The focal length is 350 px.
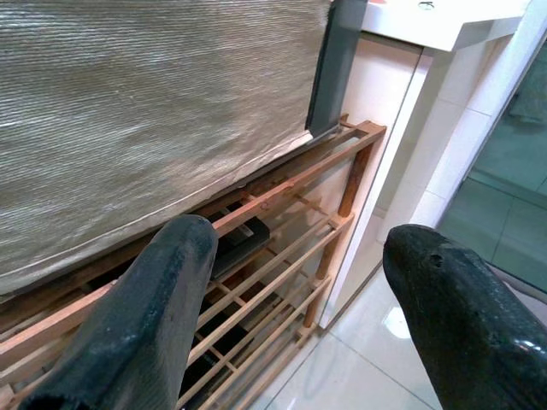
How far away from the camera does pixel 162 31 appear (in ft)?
0.653

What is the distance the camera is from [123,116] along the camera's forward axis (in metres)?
0.204

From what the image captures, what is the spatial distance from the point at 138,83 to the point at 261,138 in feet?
0.478

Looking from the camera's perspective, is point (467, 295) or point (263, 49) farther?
point (263, 49)

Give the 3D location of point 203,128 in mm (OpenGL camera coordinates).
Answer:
(-55, 57, -262)

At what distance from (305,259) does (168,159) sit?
38.8 cm

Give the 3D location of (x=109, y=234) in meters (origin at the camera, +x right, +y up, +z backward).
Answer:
(-0.114, -0.022, -0.234)

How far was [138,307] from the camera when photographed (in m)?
0.060

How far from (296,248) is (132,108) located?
442 mm

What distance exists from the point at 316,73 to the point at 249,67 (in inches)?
4.59

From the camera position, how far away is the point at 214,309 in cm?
44.9

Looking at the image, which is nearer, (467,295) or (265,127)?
(467,295)

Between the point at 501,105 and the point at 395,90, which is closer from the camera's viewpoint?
the point at 395,90

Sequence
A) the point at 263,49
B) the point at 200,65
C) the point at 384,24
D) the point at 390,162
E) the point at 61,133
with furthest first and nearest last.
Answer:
the point at 390,162 > the point at 384,24 > the point at 263,49 > the point at 200,65 > the point at 61,133

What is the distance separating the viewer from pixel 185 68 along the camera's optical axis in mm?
224

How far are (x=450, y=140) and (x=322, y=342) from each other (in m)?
0.701

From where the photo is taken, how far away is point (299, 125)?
382 mm

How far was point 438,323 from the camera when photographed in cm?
7.4

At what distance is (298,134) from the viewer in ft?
1.275

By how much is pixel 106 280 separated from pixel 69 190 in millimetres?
97

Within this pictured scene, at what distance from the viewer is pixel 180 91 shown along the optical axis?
22.8 cm

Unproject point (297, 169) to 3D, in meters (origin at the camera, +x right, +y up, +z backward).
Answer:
(0.030, 0.042, -0.442)

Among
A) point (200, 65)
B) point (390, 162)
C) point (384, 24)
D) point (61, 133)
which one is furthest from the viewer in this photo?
point (390, 162)
